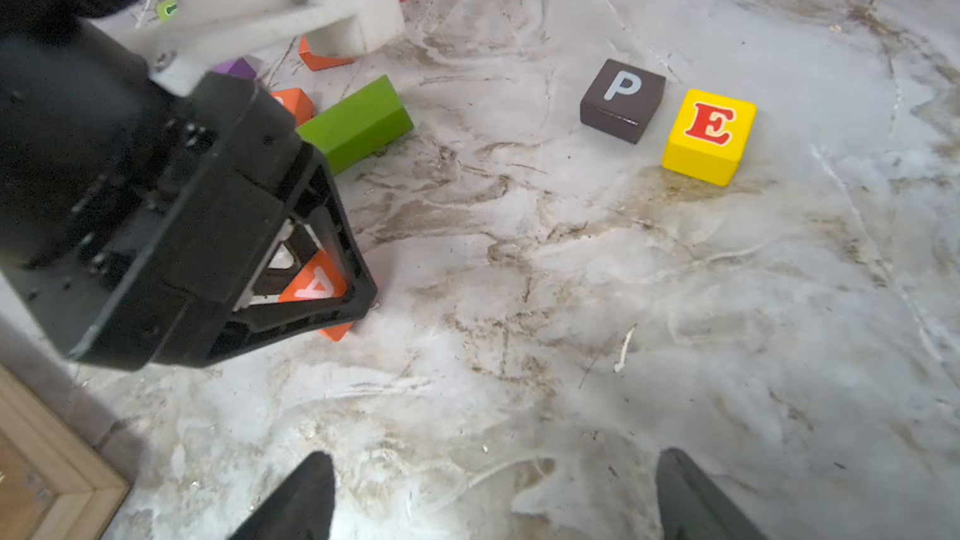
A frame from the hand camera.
Width across the block at column 620, row 100, please. Measure in cm. Roughly is fine. Leave out the unit.
=> 3
Can you tell how far the block at column 620, row 100 is from the camera? Measure in cm. Roughly is fine. Leave out the unit.
=> 20
What's the camera depth reading for the yellow cube at column 709, row 137? Measure in cm. Roughly is fine. Leave out the unit.
=> 18
